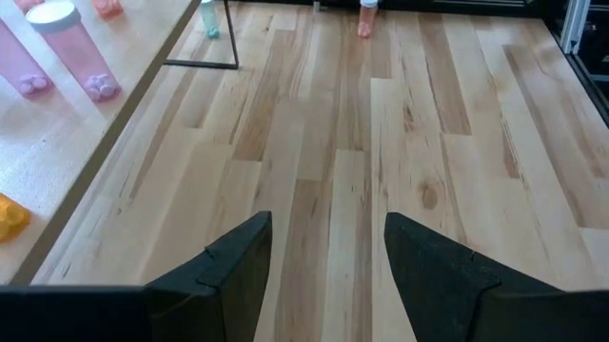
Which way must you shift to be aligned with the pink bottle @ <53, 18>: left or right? Left
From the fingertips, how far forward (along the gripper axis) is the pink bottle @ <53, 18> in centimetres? 10cm
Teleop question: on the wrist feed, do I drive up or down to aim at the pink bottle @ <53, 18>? Up
